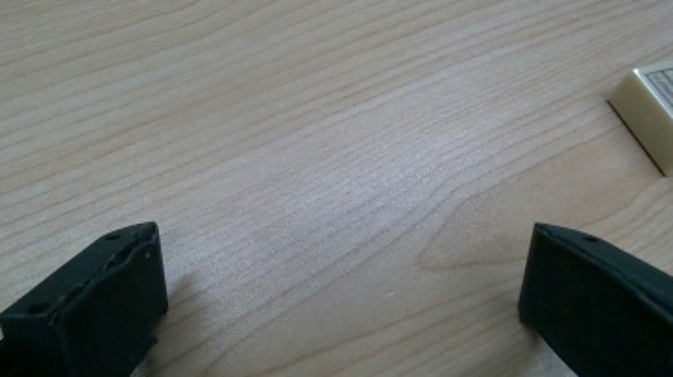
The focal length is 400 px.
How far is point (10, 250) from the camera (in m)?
0.106
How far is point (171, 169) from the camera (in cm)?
11.8
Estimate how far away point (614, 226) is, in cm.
10.9
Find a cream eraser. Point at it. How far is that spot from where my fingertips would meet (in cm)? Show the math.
Where the fingertips would meet: pixel (337, 244), depth ≈ 11.4 cm
Cream eraser: pixel (653, 97), depth ≈ 11.5 cm
Ahead = object depth − fingertip depth = 11.5 − 11.4 = 0.1 cm
Right of the fingertips ≈ 9.1 cm
Down from the fingertips ≈ -4.2 cm
Distance = √(ahead² + right² + down²) = √(0.1² + 9.1² + (-4.2)²) = 10.0 cm
